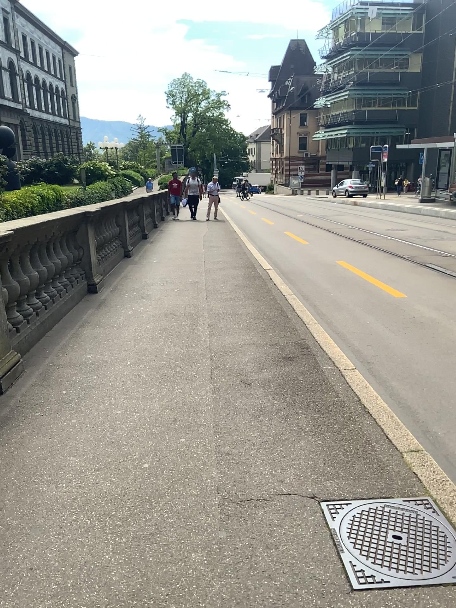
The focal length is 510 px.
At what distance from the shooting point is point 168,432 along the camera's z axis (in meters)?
2.93

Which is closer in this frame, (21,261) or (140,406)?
(140,406)

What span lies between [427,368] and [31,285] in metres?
3.44

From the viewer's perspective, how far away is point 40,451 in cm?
271

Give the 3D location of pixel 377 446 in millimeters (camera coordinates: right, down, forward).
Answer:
(839, 831, 2816)

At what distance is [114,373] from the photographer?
379cm

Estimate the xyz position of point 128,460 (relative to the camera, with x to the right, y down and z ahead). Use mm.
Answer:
(-514, 850, 2627)

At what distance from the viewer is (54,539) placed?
2049 millimetres

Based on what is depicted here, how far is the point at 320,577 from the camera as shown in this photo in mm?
1866

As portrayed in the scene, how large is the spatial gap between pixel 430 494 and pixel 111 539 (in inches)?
57.7

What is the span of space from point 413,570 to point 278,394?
1.64 meters

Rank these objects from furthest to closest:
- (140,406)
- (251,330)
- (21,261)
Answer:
(251,330) > (21,261) > (140,406)

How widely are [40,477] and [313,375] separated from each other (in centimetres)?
209

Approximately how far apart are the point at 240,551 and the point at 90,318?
3321mm

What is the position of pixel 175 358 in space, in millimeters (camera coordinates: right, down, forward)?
(-416, 498, 4102)

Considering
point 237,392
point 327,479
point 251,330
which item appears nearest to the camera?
point 327,479

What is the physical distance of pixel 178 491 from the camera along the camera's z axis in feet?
7.79

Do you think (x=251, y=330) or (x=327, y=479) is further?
(x=251, y=330)

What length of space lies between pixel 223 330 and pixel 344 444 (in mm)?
2159

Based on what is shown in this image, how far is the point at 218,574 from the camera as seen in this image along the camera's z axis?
6.19 ft

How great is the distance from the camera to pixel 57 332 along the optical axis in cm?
446

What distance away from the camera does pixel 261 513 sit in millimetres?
2229

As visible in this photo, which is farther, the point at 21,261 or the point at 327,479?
the point at 21,261
